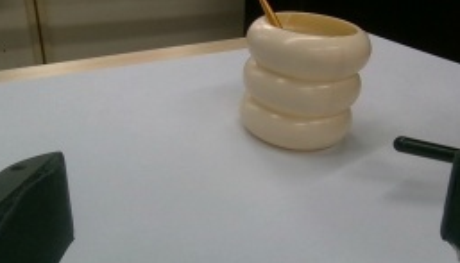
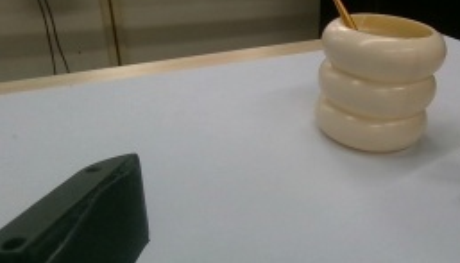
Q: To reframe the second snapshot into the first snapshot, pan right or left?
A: right
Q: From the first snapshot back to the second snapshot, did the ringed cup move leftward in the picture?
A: no
